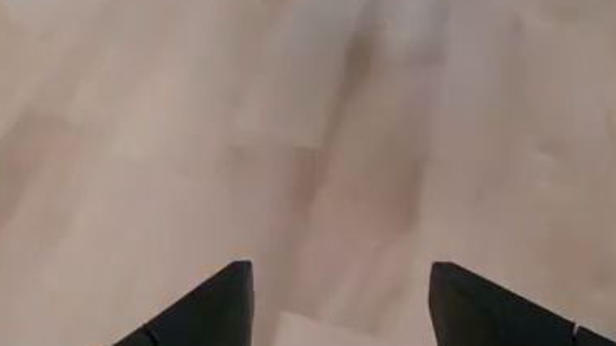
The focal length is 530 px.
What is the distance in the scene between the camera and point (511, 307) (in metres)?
0.081

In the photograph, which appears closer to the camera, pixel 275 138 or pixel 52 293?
pixel 52 293

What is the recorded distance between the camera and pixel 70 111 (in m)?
0.243

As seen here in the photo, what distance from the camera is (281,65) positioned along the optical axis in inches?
10.84

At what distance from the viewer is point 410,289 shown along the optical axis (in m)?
0.216

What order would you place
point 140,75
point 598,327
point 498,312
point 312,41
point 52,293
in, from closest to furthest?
point 498,312, point 52,293, point 598,327, point 140,75, point 312,41

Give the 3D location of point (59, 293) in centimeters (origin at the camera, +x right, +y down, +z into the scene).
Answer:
(-9.5, 4.6, 19.6)

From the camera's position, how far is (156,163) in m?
0.233

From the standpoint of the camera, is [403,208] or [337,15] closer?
[403,208]

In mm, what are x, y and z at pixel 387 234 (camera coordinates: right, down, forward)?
(34, 27, 228)

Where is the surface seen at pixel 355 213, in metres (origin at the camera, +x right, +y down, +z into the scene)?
(0.021, 0.018, 0.232)

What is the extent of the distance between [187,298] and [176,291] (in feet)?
0.402

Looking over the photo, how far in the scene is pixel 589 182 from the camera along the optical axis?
0.259m

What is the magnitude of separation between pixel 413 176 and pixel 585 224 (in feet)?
0.271

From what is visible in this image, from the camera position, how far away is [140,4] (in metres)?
0.288

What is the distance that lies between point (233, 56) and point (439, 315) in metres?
0.207

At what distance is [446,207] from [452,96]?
0.069 m

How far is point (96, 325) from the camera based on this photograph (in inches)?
7.54

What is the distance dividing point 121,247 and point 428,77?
178 millimetres

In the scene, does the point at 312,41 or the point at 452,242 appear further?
the point at 312,41

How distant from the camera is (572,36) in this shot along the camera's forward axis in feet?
1.044

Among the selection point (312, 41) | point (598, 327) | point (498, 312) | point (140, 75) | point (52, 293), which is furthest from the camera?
point (312, 41)

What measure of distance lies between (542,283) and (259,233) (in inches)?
4.84
